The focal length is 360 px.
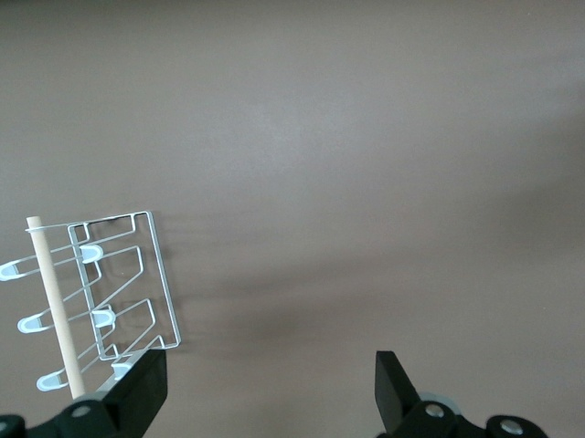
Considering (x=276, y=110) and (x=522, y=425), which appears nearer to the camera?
(x=522, y=425)

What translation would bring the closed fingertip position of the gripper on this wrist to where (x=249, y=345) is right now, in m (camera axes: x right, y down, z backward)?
(-0.065, 0.141, -0.423)

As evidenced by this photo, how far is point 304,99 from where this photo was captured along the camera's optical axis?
0.549m

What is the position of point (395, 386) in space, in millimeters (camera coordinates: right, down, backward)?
(34, 55, -118)

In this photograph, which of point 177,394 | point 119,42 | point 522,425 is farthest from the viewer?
point 177,394

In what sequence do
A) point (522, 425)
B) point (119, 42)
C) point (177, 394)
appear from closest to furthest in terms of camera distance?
1. point (522, 425)
2. point (119, 42)
3. point (177, 394)

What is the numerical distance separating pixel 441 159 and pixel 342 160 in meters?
0.158

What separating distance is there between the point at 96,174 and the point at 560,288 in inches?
30.63

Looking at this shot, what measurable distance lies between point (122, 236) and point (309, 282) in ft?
1.020

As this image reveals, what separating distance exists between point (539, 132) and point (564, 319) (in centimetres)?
31.3

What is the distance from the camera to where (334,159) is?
0.558m

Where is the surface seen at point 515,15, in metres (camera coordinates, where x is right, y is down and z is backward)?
(0.338, -0.319, -0.538)

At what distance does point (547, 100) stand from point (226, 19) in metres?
0.515

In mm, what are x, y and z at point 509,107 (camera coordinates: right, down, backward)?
(337, -182, -552)

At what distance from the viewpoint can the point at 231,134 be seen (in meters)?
0.553

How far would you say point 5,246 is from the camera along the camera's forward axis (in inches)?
22.37

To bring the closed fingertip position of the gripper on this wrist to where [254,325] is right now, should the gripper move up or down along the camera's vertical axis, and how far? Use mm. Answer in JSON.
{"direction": "down", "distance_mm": 107}

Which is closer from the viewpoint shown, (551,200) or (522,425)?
(522,425)

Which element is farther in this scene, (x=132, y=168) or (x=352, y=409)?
(x=352, y=409)

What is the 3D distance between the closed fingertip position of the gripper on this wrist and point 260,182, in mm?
419

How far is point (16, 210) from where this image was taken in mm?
562

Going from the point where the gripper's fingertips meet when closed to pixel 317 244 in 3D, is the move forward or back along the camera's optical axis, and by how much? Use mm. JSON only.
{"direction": "forward", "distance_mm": 407}

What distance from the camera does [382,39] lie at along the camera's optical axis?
21.28 inches

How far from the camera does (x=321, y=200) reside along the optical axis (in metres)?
0.564

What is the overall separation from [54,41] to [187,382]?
58.2cm

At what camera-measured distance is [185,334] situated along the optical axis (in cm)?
58.5

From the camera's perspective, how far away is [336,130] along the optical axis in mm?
554
